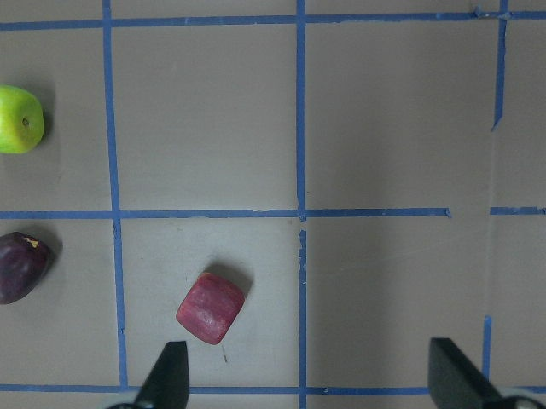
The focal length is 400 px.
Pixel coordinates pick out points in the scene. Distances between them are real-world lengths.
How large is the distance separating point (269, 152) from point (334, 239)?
0.138m

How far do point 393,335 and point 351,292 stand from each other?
0.260 feet

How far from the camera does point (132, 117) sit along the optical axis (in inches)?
19.63

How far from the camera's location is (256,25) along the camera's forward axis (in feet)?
1.586

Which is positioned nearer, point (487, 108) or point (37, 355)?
point (487, 108)

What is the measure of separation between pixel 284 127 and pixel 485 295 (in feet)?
1.103

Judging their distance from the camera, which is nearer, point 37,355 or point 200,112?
point 200,112

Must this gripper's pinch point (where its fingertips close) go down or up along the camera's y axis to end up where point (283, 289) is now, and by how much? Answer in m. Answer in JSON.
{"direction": "down", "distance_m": 0.051}

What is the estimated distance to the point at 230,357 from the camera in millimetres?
527

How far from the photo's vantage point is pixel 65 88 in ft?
1.633

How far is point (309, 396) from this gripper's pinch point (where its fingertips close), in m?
0.419

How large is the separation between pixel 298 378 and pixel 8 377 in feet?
1.299

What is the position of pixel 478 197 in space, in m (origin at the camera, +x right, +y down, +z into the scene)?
(0.255, -0.011, 0.496)

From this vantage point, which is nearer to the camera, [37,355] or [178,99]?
[178,99]

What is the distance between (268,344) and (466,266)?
0.275 meters

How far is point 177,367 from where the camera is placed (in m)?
0.131

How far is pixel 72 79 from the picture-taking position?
19.54 inches

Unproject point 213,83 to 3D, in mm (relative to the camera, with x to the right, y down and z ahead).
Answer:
(-77, -153, 492)

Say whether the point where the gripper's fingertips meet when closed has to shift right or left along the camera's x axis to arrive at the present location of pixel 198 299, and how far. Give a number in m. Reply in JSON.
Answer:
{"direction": "left", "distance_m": 0.101}

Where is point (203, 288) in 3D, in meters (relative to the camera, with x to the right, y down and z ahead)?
(-0.083, 0.096, 0.459)

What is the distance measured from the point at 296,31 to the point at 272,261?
289 mm

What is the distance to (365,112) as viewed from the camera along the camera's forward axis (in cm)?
49.0

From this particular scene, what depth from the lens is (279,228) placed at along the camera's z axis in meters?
0.508

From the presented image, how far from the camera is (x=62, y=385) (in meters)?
0.536

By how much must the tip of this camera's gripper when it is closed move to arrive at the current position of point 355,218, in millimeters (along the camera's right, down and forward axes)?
(89, -42, 343)
